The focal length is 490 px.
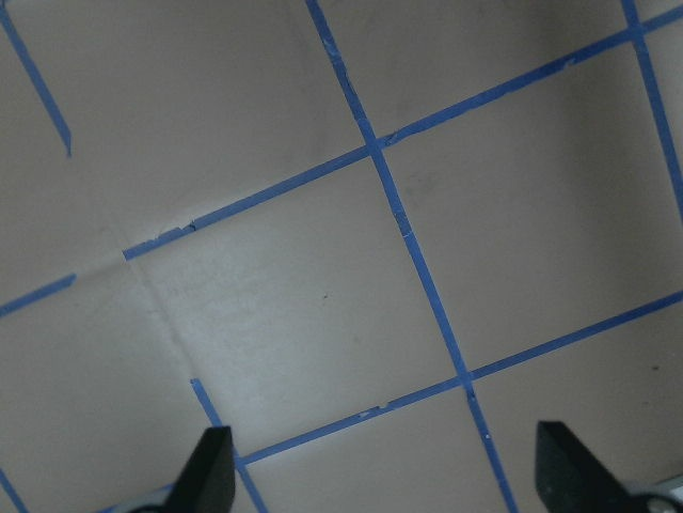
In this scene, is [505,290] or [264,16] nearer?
[264,16]

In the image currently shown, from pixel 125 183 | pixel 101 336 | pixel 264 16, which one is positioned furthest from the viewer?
pixel 101 336

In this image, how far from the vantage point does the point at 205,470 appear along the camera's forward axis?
0.120m

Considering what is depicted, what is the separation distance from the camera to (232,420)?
1.622 feet

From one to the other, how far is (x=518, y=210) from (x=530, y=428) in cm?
22.3

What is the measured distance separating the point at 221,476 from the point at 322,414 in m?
0.375

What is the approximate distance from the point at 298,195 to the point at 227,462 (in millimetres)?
324

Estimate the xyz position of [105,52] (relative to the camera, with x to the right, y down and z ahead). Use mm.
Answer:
(-205, -169, 415)

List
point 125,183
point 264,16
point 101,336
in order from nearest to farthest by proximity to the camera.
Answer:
1. point 264,16
2. point 125,183
3. point 101,336

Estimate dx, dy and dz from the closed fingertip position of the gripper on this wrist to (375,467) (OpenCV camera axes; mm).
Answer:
(17, 160, 348)

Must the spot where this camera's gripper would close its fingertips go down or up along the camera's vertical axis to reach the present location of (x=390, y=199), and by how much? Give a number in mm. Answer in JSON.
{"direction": "up", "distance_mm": 109}

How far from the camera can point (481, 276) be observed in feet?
1.511

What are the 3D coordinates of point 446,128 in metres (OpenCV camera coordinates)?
(0.086, -0.108, 0.430)

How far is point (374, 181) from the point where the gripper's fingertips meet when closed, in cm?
30.7

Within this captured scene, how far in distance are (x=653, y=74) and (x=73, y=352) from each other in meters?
0.586

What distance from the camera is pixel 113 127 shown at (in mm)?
429

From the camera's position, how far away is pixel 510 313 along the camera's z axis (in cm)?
46.9

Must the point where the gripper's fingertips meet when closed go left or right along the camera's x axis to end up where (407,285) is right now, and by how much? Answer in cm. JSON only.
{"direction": "right", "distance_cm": 4.5}

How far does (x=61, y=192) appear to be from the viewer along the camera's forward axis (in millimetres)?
442

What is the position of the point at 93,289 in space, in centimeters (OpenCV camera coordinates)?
(-23.9, 3.4, 46.3)

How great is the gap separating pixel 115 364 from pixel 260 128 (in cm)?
26.9

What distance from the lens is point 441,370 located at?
48.2 cm

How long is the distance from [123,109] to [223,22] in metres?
0.114

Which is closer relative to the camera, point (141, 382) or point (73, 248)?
point (73, 248)

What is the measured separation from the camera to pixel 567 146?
1.420ft

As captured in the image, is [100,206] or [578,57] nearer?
[578,57]

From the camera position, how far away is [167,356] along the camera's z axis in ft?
1.569
